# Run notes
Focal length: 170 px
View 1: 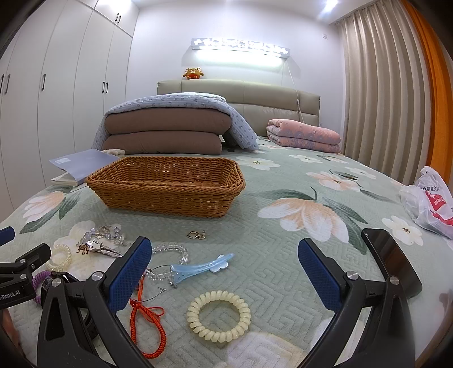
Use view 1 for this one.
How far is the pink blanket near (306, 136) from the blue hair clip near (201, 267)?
53.8 inches.

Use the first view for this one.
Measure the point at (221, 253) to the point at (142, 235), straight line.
4.6 inches.

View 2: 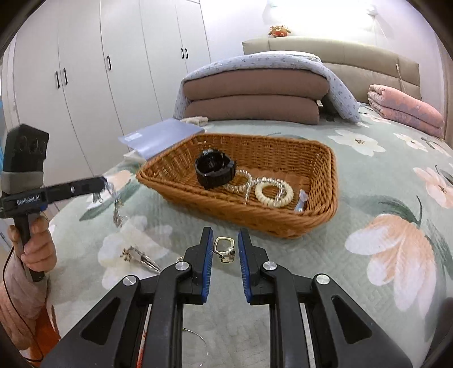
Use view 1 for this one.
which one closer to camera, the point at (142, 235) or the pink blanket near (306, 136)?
The point at (142, 235).

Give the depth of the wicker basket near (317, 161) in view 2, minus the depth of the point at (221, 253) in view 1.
1.8 inches.

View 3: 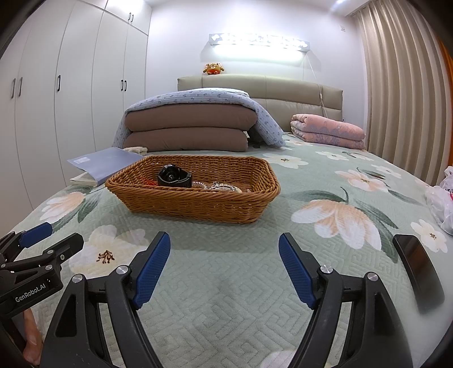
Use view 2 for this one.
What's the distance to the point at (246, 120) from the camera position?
26.3 inches.

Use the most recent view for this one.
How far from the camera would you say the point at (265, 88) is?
61.1 inches.

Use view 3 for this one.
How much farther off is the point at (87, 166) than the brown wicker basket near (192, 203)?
6.3 inches.

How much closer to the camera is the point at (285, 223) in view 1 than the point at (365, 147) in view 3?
33.5 inches.

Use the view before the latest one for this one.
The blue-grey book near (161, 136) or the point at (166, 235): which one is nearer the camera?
The point at (166, 235).

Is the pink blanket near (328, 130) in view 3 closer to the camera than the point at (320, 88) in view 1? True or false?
True.

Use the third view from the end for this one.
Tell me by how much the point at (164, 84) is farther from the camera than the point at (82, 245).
55.2 inches.

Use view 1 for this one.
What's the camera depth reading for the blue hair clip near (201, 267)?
7.0 inches.

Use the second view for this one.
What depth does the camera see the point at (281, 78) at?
20.9 inches.

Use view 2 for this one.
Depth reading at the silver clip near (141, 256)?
7.6 inches.

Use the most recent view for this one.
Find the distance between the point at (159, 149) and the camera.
29.7 inches.

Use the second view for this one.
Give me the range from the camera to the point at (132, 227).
9.8 inches.

